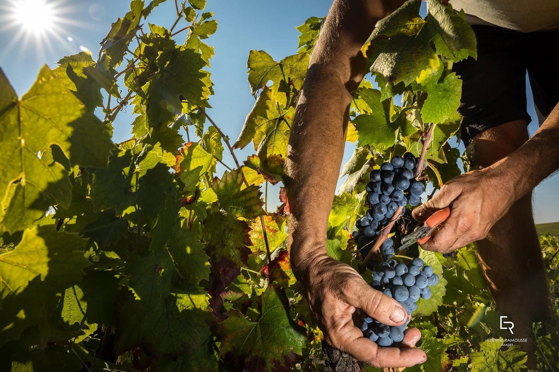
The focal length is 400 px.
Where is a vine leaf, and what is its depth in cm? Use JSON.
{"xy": [262, 335], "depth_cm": 57.5}
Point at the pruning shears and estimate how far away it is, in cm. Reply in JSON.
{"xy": [426, 229], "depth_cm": 60.5}
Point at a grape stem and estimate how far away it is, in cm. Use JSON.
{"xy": [244, 178], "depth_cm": 62.9}
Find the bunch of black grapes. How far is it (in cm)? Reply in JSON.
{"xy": [388, 200], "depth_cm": 62.3}
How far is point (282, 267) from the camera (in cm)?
64.6
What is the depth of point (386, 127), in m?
0.708
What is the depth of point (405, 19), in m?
0.560
